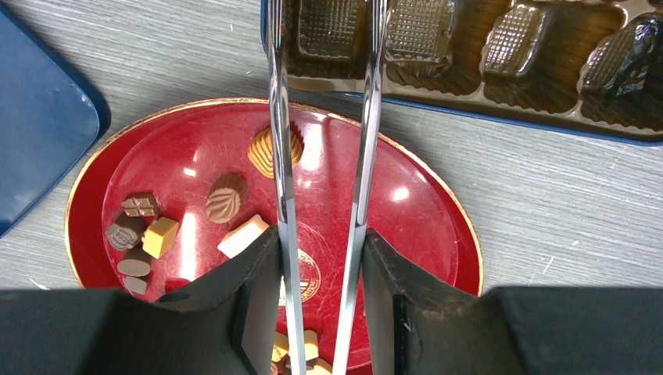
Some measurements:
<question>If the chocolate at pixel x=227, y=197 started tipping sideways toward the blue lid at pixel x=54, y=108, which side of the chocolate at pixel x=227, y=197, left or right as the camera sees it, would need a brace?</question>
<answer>Left</answer>
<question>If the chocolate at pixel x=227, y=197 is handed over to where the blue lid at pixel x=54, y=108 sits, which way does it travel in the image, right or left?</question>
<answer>Left</answer>
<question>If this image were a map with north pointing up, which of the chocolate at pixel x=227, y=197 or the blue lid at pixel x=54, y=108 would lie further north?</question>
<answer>The blue lid</answer>
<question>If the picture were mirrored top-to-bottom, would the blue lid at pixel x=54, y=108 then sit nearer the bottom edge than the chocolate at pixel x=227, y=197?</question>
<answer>Yes</answer>
